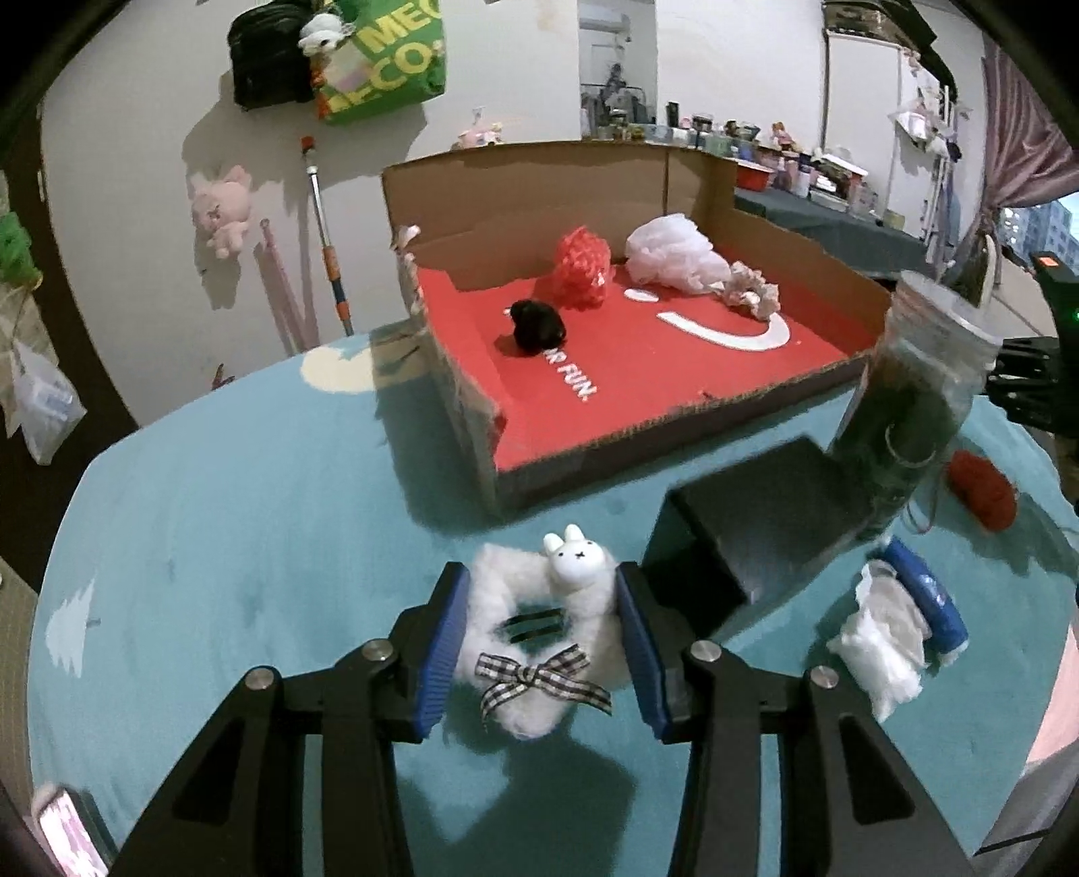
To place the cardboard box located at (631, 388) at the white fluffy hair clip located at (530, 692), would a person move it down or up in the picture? down
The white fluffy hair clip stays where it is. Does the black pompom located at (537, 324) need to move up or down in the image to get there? down
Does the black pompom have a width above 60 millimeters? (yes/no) no
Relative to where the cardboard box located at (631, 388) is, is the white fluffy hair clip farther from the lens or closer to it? closer
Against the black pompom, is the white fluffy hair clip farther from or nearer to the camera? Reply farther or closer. closer
